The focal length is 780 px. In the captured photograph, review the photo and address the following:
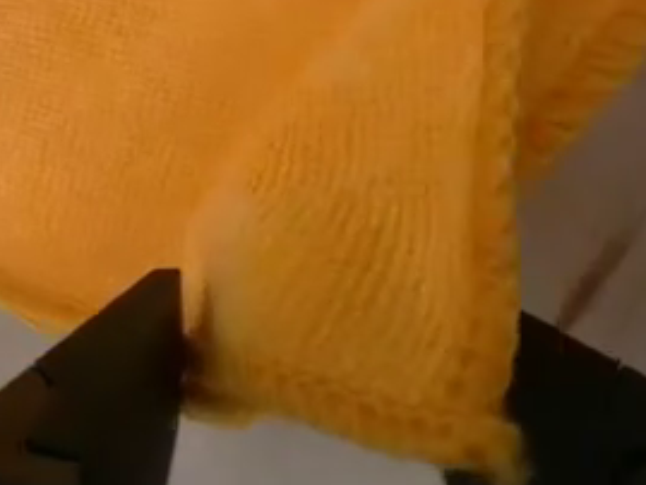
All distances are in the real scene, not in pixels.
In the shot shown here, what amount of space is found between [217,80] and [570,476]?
81 mm

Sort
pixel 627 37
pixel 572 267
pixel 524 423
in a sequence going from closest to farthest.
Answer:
1. pixel 524 423
2. pixel 627 37
3. pixel 572 267

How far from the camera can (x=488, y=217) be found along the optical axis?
83 millimetres

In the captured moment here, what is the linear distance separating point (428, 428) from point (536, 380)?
0.041 ft

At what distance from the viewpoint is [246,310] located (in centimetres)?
8.7

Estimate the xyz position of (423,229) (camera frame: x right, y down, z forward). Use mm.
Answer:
(10, -2, 83)

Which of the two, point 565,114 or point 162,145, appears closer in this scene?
point 565,114

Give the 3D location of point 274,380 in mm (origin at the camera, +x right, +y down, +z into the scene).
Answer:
(-6, 15, 86)

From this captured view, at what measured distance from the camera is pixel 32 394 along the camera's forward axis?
0.222 ft

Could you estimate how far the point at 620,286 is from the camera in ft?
0.398

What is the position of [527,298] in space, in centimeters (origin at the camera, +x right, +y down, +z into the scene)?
(3.0, 0.8, 12.5)

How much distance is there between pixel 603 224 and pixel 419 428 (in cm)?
5.4

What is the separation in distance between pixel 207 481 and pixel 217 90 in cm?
6.9

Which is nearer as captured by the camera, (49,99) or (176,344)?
(176,344)

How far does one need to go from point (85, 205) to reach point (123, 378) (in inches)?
2.57

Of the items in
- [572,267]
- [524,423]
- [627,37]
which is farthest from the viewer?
[572,267]

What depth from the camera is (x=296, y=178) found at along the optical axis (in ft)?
0.289

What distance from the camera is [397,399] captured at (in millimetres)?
83

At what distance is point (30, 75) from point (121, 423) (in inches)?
3.33

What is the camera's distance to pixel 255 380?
0.087 metres

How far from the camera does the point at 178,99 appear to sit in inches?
4.94

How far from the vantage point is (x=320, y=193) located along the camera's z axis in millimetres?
86
